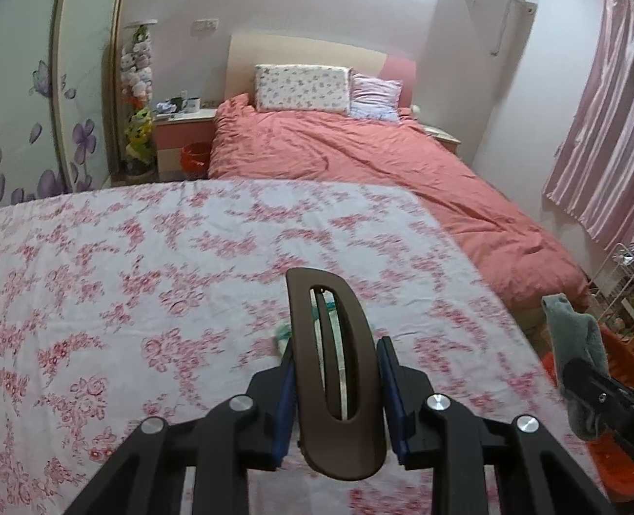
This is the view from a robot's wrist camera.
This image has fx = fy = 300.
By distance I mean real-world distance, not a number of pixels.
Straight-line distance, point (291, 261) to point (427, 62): 2.64 metres.
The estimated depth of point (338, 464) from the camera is 0.08 metres.
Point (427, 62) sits 2.07 metres from the camera.
